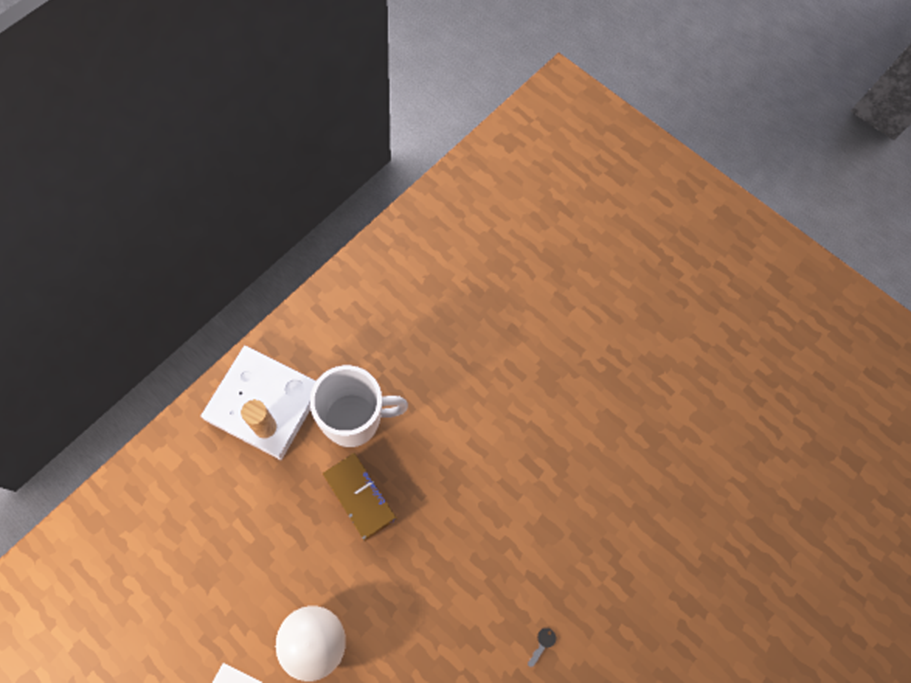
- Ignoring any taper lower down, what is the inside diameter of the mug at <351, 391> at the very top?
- 6 centimeters
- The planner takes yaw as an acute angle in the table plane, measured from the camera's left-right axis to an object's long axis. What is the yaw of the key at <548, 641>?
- 46°
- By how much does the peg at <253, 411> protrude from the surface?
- 7 centimeters
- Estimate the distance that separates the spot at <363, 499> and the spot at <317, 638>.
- 14 centimeters
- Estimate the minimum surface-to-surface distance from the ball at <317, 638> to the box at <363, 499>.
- 7 centimeters
